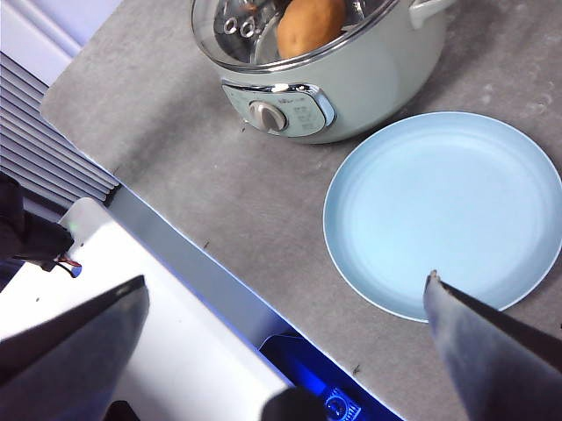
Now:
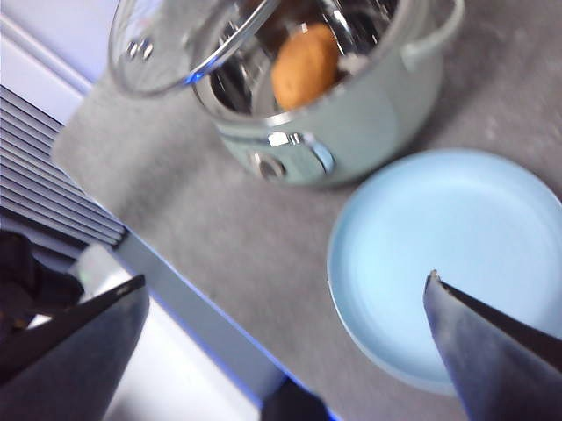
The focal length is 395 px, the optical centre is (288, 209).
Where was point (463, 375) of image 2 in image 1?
on the gripper
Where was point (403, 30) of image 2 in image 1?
out of view
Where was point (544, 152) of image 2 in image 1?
[536, 117]
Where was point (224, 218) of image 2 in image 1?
[219, 174]
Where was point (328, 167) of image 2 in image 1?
[330, 121]
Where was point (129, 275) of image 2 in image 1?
[120, 227]
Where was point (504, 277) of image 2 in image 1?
[491, 231]
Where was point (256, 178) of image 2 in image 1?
[254, 134]
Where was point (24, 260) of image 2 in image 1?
[15, 204]
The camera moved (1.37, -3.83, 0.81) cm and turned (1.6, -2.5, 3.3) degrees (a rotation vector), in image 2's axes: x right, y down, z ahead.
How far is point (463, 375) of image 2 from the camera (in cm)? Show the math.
In image 1: it moves with the camera, so can't triangulate
Depth ≈ 11.0 cm
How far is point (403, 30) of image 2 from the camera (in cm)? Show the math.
In image 1: out of view, so can't triangulate
Depth ≈ 30.9 cm
